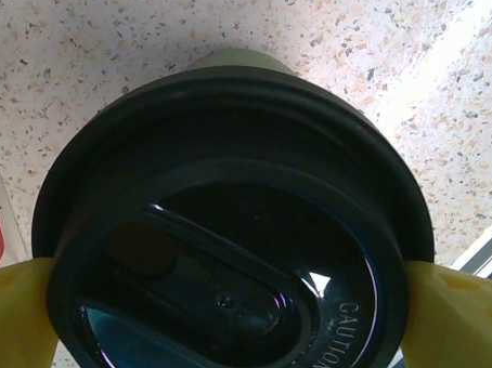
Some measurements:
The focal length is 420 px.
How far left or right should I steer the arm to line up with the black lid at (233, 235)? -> 0.1 cm right
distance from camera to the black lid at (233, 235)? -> 7.7 cm
